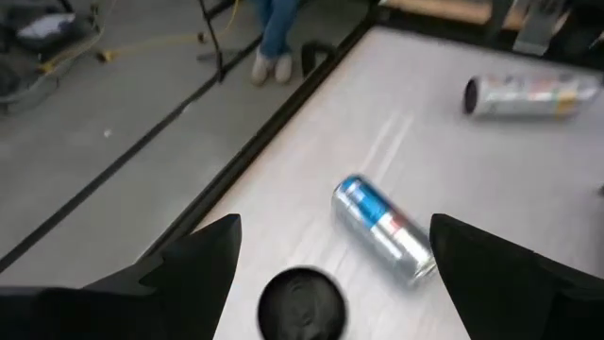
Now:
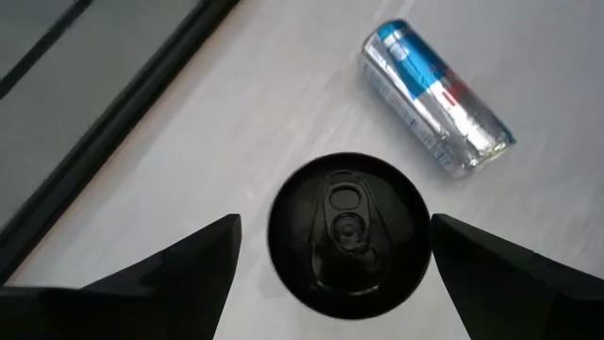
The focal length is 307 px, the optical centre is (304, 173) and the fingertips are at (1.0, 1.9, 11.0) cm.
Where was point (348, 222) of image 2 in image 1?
[299, 307]
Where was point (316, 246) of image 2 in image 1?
[281, 321]
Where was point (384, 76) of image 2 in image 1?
[348, 213]
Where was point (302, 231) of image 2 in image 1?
[273, 311]
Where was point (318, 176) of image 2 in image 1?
[285, 281]
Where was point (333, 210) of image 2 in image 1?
[292, 300]
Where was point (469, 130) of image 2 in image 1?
[410, 248]
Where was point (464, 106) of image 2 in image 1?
[405, 231]
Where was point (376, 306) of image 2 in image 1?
out of view
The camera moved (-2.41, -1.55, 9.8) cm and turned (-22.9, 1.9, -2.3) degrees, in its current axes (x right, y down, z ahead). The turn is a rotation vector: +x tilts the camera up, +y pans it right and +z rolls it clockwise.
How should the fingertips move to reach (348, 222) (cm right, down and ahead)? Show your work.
In image 1: (299, 307)
Lens distortion: small
Corrected for the turn = (299, 307) rotated by (22.9, -1.9, 2.3) degrees = (287, 176)
Parallax in x = 287 - 348 = -61 px
Pixels from centre = 287 - 304 = -17 px
Depth = (focal length * move right - pixels from centre * move ahead) / parallax = (307 * (-2.41) - (-17) * 9.8) / (-61) = (-739.87 - (-166.6)) / (-61) = -573.27 / (-61) = 9.4 cm
Right of the camera = (x - centre x) * depth / focal length = (348 - 304) * 9.4 / 307 = 1.3 cm
Down from the camera = (y - centre y) * depth / focal length = (222 - 173) * 9.4 / 307 = 1.5 cm
From the fingertips = (right, down, depth) - fingertips = (1.3, 1.5, 9.4) - (1.0, 1.9, 11.0) = (0.3, -0.4, -1.6) cm
Between the fingers? yes
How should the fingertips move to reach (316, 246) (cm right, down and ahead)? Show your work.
In image 1: (281, 321)
Lens distortion: small
Corrected for the turn = (281, 321) rotated by (22.9, -1.9, 2.3) degrees = (270, 187)
Parallax in y = 187 - 246 = -59 px
Pixels from centre = 187 - 173 = 14 px
Depth = (focal length * move down - pixels from centre * move ahead) / parallax = (307 * (-1.55) - 14 * 9.8) / (-59) = (-475.85 - 137.2) / (-59) = -613.05 / (-59) = 10.4 cm
Right of the camera = (x - centre x) * depth / focal length = (316 - 304) * 10.4 / 307 = 0.4 cm
Down from the camera = (y - centre y) * depth / focal length = (246 - 173) * 10.4 / 307 = 2.5 cm
From the fingertips = (right, down, depth) - fingertips = (0.4, 2.5, 10.4) - (1.0, 1.9, 11.0) = (-0.6, 0.6, -0.6) cm
Between the fingers? yes
